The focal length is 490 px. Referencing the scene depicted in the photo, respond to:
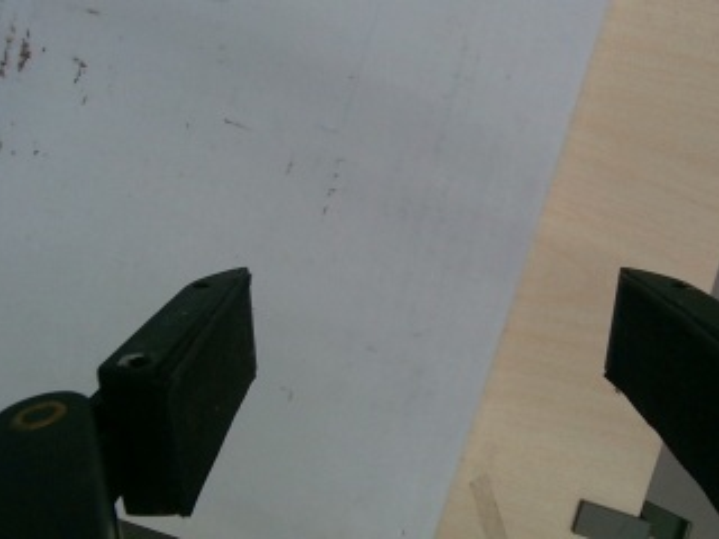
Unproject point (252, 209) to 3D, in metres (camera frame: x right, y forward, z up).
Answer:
(-0.060, 0.282, 0.034)

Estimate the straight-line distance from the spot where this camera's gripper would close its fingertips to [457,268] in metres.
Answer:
0.166

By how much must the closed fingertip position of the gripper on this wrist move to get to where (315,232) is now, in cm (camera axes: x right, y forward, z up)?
(-3.9, 16.7, 2.7)

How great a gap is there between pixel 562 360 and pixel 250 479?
19.6 centimetres

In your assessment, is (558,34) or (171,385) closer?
(171,385)

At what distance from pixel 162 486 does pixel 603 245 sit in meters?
0.281

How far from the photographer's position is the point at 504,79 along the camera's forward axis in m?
0.271

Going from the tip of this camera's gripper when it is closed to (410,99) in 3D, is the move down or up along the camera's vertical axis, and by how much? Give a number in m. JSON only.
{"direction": "up", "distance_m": 0.102}

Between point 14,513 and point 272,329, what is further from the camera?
point 272,329

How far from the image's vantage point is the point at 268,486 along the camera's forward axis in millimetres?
281

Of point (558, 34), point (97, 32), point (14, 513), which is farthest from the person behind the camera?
point (97, 32)

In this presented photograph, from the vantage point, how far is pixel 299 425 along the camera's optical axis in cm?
28.0

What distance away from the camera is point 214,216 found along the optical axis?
283 mm

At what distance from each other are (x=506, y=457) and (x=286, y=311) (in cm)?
15.9

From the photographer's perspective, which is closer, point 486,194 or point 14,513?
point 14,513

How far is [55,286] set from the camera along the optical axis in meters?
0.291

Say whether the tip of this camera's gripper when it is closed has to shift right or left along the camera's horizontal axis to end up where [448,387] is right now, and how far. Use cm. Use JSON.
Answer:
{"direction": "right", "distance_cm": 3.5}

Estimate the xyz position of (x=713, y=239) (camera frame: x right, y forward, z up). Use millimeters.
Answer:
(213, 281, 18)

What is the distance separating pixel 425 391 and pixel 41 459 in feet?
0.768

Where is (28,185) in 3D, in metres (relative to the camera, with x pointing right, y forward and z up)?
(-0.191, 0.292, 0.049)

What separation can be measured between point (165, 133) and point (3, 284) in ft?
0.422

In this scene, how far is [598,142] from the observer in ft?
0.937

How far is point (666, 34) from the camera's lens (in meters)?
0.282

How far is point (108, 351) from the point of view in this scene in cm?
28.8

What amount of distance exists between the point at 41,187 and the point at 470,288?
25.4cm

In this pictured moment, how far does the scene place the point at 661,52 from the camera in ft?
0.927

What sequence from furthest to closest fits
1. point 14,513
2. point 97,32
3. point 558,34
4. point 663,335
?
point 97,32
point 558,34
point 663,335
point 14,513
